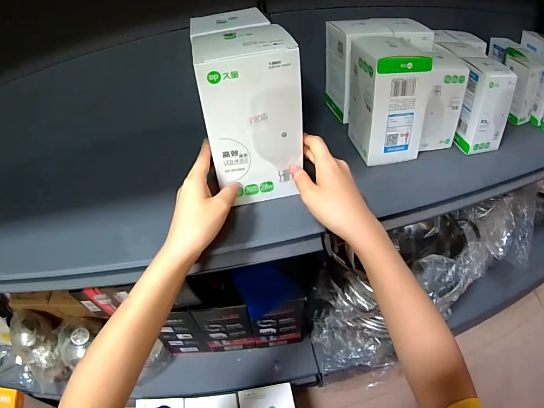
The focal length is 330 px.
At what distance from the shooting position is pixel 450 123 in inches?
17.61

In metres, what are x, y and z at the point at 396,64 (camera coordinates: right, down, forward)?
(0.154, -0.162, 0.357)

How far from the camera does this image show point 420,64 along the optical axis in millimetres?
360

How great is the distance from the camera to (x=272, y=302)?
0.557 m

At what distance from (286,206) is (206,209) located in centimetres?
12.0

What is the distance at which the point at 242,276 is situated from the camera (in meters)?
0.534

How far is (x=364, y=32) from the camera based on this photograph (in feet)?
1.452

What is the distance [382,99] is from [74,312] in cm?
72.7

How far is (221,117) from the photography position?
0.329 m

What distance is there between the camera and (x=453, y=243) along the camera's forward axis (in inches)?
22.52

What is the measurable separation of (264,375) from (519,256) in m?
0.568

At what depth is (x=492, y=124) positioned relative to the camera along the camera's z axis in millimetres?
425

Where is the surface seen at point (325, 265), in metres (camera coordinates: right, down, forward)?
(0.099, 0.112, 0.601)

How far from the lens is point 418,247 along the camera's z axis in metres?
0.619

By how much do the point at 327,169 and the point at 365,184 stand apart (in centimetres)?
13.3

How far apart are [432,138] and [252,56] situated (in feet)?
1.027

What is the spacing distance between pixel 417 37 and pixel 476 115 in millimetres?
161

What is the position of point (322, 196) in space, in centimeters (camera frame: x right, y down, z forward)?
(5.2, -0.7, 33.7)
